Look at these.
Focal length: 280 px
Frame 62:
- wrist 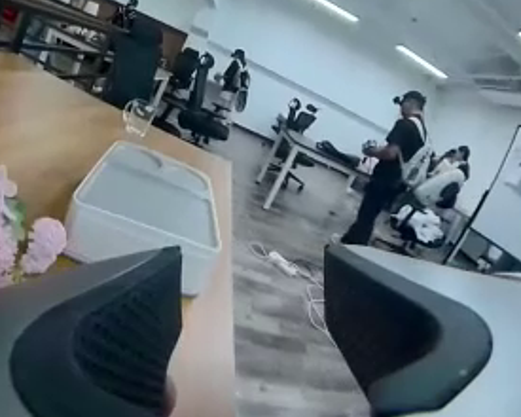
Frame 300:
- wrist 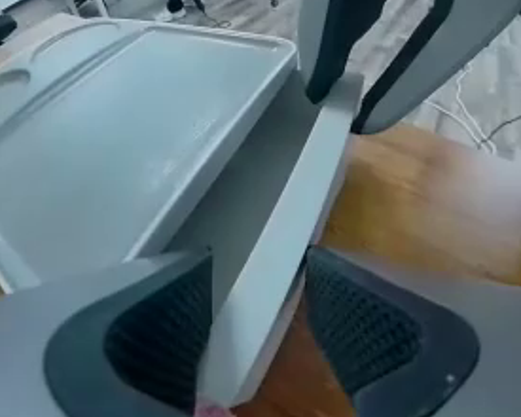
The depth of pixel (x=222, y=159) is 12 cm.
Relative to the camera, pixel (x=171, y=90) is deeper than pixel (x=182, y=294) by 7 cm.
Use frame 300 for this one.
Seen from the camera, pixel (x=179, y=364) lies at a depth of 9 cm.
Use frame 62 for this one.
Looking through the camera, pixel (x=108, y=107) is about 92 cm away.
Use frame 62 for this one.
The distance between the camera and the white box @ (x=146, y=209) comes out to 38 cm.
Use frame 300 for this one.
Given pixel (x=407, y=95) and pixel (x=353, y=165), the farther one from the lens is pixel (x=353, y=165).
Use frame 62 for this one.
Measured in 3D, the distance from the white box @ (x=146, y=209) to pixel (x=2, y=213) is 18 cm.
